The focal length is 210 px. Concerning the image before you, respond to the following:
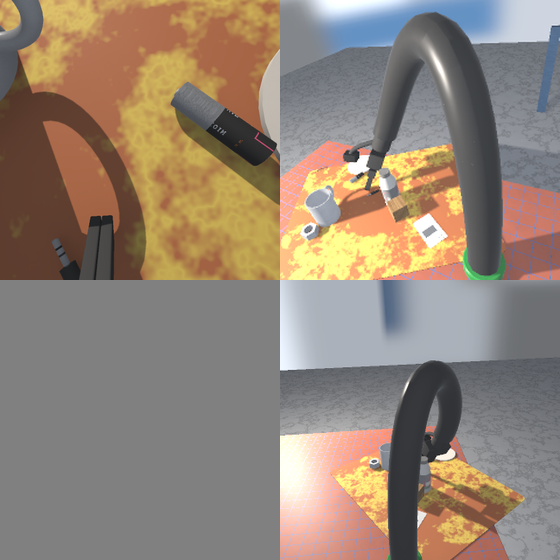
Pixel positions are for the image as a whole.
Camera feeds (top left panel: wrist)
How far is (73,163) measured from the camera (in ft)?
0.377

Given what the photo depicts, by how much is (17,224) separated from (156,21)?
142 millimetres

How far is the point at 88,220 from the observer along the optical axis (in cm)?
10.9

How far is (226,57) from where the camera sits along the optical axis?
0.400ft

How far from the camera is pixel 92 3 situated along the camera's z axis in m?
0.134

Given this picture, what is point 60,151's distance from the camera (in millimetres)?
116

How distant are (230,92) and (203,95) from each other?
0.023 metres

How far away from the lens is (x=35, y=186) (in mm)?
113

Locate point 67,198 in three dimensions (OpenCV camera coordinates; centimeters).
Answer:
(-3.9, 3.2, 11.1)

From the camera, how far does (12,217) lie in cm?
11.1

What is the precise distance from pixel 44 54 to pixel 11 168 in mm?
73

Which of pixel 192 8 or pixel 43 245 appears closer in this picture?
pixel 43 245

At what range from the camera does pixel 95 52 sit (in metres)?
0.127

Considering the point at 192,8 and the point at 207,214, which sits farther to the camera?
the point at 192,8

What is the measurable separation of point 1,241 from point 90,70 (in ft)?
0.354

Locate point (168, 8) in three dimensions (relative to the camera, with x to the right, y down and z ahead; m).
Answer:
(0.017, -0.080, 0.130)
